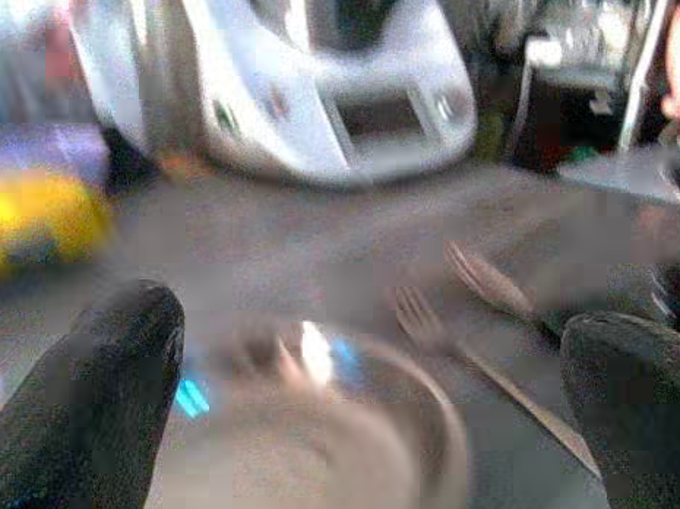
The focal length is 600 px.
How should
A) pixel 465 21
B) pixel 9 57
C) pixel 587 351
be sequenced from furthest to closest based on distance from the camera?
pixel 465 21 → pixel 9 57 → pixel 587 351

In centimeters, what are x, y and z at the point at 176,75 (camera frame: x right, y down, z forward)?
(-19.5, -21.3, 70.9)

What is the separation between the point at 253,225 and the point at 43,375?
17.61 inches

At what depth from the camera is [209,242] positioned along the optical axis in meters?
0.48

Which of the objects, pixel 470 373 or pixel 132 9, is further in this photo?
pixel 132 9

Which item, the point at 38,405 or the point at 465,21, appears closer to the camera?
the point at 38,405

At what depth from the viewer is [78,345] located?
7.5cm

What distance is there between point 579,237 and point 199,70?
401mm

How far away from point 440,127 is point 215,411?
0.46m

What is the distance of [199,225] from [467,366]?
295 mm

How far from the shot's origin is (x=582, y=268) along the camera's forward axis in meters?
0.41

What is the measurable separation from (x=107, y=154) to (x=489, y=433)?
0.51m

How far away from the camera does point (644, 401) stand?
3.08 inches

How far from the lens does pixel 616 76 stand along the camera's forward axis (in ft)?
2.52

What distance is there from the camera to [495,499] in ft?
0.73

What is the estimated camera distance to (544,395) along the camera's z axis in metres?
0.28

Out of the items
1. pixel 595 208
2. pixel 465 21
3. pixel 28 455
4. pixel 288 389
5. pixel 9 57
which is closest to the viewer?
pixel 28 455

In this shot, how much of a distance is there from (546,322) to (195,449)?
209 millimetres

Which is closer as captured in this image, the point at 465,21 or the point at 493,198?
the point at 493,198

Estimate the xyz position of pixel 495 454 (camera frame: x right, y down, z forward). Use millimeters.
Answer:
(66, 84, 246)

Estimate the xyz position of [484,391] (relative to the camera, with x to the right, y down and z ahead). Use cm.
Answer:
(7.1, 6.7, 28.6)

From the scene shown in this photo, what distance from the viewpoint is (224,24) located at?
581mm

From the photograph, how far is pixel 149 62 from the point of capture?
688 mm
